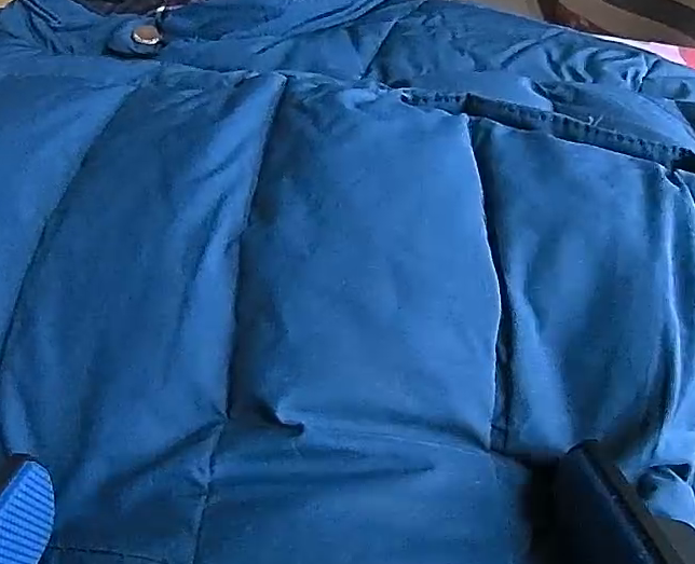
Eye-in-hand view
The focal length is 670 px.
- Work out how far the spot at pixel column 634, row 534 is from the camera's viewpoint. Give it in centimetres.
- 8.5 centimetres.
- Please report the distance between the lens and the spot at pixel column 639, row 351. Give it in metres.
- Approximately 0.116 metres.
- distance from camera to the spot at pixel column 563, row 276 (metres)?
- Roughly 0.127 metres.
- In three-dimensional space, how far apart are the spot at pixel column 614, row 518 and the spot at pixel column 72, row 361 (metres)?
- About 0.097 metres apart.
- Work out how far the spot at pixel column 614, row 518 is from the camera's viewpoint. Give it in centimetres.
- Approximately 9.0 centimetres.
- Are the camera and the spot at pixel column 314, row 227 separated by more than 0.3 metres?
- no
